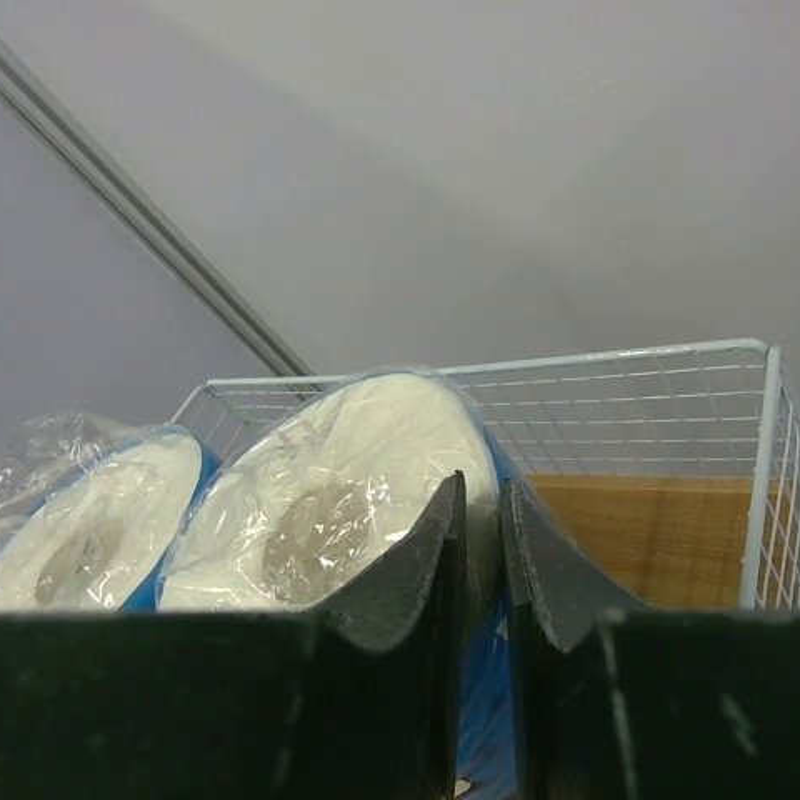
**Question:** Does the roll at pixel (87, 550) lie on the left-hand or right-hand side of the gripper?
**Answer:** left

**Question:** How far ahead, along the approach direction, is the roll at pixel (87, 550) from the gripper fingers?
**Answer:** 1.9 centimeters

